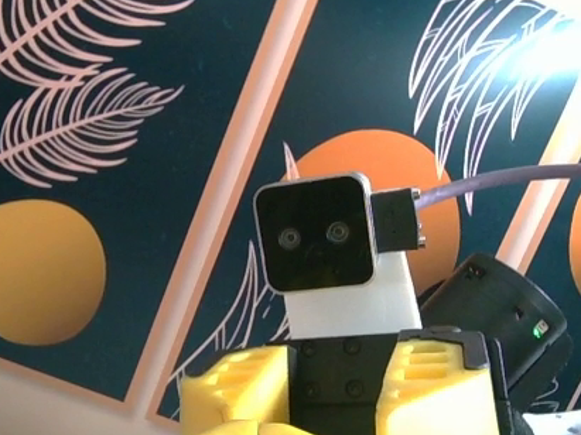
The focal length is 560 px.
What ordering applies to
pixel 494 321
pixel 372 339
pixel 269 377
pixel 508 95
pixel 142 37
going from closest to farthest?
pixel 269 377 → pixel 372 339 → pixel 494 321 → pixel 142 37 → pixel 508 95

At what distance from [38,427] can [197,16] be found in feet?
1.70

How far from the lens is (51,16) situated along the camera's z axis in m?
0.60

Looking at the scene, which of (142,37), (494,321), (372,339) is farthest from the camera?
(142,37)

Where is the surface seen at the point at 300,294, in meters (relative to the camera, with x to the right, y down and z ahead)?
(0.004, 0.030, 0.220)

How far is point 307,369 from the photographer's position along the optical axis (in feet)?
0.67

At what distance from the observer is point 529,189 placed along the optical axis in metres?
0.68

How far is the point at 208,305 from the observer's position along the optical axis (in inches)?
26.00

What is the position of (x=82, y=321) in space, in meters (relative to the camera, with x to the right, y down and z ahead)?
(-0.249, 0.125, 0.648)

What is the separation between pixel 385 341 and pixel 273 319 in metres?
0.48

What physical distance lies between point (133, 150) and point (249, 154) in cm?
13.2

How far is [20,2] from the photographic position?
0.60 metres

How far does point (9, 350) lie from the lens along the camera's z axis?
644mm

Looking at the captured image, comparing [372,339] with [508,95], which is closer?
[372,339]

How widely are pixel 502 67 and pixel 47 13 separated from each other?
0.51m

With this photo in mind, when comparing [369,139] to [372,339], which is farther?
[369,139]

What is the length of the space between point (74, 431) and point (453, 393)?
2.118ft

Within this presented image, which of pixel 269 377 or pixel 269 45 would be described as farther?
pixel 269 45

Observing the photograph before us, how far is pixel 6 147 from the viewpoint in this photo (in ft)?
2.02

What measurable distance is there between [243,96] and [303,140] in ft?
0.27

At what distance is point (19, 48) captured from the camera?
604mm

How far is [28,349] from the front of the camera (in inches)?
25.42

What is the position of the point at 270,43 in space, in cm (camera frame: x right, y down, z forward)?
(-2.3, -19.2, 62.7)
